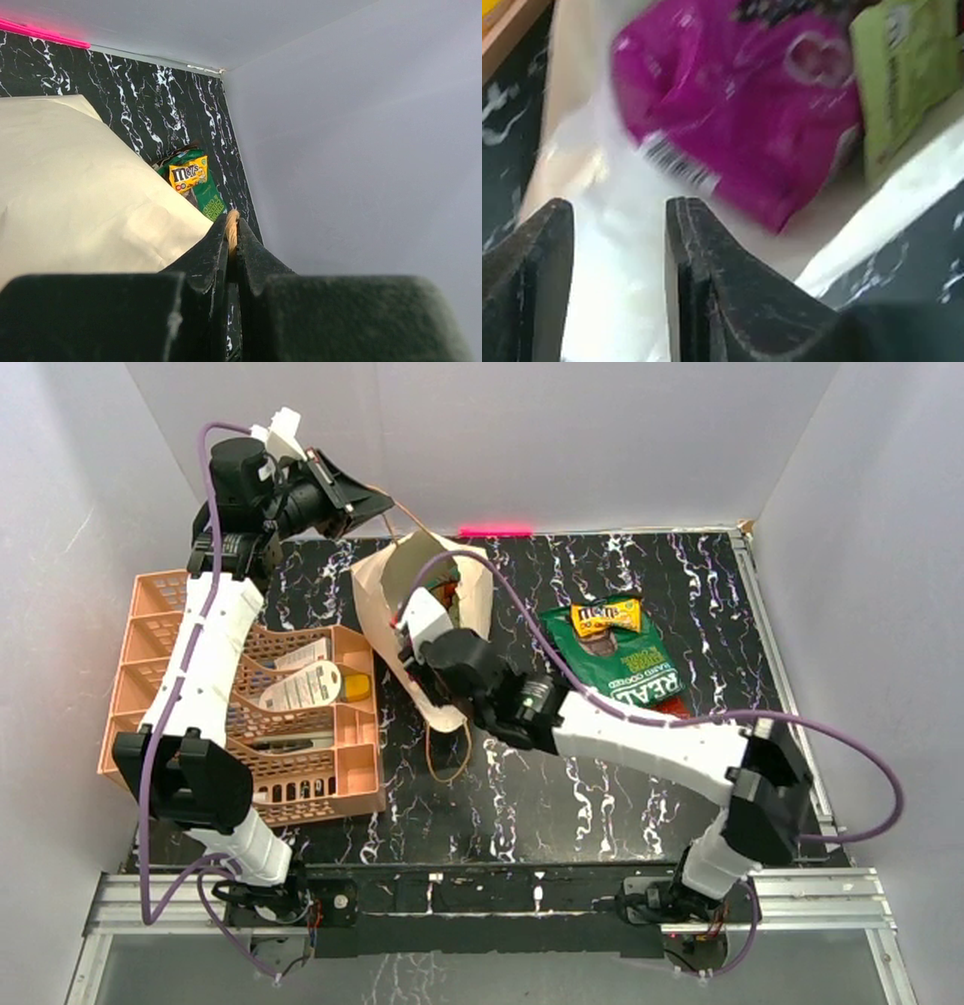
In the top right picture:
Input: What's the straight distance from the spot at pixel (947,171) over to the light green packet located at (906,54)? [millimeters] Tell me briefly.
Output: The spot at pixel (947,171) and the light green packet located at (906,54) are 149 mm apart.
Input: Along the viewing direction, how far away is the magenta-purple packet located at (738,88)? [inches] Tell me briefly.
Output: Measured from the camera, the magenta-purple packet located at (738,88) is 12.9 in away.
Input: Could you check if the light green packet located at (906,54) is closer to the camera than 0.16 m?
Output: no
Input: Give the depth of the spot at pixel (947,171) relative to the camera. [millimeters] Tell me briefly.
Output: The distance from the camera to the spot at pixel (947,171) is 198 mm.
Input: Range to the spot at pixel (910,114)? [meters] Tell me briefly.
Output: Measured from the camera, the spot at pixel (910,114) is 0.348 m away.
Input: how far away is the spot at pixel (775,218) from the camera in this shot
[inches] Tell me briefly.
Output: The estimated depth of the spot at pixel (775,218) from the camera is 12.4 in.
